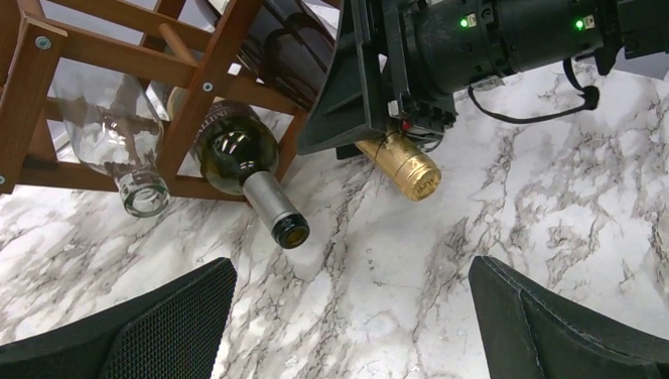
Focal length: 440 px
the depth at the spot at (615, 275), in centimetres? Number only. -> 34.9
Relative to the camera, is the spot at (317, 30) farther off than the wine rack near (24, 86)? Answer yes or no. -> yes
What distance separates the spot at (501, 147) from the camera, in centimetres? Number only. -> 46.6
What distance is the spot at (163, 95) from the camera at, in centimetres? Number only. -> 44.2
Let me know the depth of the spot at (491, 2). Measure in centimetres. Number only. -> 24.0
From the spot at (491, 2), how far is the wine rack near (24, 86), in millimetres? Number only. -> 287
